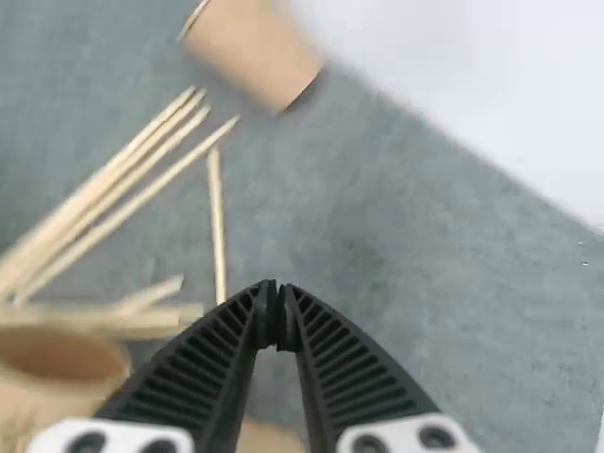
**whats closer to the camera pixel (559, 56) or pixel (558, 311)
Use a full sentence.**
Measured from the camera, the closer of pixel (559, 56) and pixel (558, 311) is pixel (559, 56).

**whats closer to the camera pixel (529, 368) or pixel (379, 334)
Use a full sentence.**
Measured from the camera, the closer of pixel (529, 368) and pixel (379, 334) is pixel (379, 334).

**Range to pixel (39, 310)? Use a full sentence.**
The camera is separated from pixel (39, 310) by 25.8 cm.

